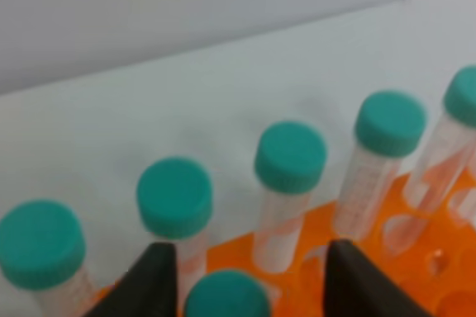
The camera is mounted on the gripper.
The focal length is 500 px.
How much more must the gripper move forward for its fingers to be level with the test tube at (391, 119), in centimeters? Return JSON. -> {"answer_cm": 8.0}
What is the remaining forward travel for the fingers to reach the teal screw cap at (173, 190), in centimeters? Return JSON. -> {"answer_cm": 5.2}
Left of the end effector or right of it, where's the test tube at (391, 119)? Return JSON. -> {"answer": "right"}
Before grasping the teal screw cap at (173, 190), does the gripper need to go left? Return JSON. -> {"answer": true}
